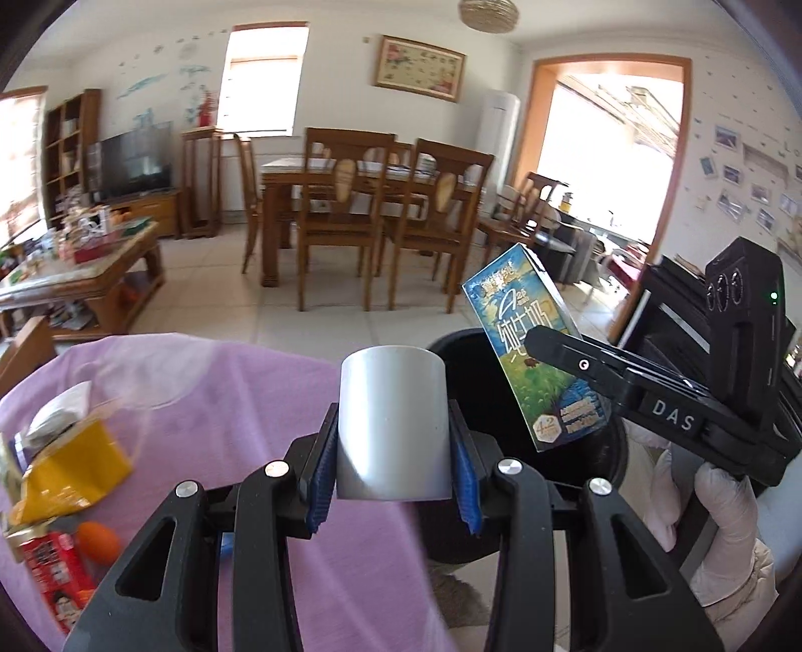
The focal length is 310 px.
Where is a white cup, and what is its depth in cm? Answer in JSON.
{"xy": [392, 424], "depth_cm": 9.3}
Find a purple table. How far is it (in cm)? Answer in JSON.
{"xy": [201, 401], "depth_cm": 25.0}
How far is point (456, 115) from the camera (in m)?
2.87
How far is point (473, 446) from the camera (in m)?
0.09
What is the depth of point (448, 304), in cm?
198.3
